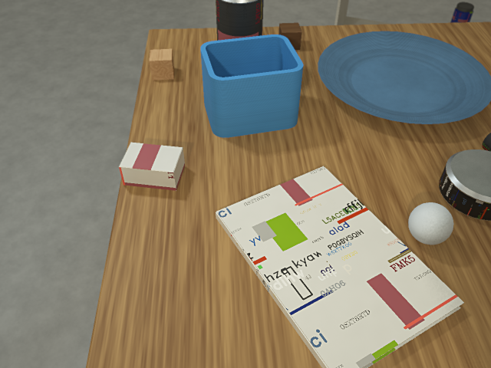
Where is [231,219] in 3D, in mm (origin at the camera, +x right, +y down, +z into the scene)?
(-15, 37, 492)

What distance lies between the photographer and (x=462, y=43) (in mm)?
781

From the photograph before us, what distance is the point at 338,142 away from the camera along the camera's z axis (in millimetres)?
598

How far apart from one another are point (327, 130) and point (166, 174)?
0.743 ft

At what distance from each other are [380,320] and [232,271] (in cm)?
14.5

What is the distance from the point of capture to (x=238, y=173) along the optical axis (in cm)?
55.6

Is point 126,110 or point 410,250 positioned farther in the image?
point 126,110

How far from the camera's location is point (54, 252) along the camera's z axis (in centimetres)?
124.4

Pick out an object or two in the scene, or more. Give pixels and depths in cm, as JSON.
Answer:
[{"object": "block", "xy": [291, 34], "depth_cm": 74.2}, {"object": "bin", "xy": [252, 92], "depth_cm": 56.3}]

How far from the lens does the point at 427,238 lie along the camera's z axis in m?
0.46

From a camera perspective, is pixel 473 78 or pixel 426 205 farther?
pixel 473 78

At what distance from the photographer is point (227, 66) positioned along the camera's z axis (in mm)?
632

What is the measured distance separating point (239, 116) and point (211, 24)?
1.72 meters

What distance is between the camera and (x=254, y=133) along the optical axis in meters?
0.61

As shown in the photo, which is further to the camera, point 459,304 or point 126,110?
point 126,110

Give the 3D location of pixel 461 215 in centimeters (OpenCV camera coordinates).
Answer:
(23.6, 3.4, 51.2)

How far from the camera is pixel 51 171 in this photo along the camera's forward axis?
4.807 feet

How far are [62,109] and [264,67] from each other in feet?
4.13
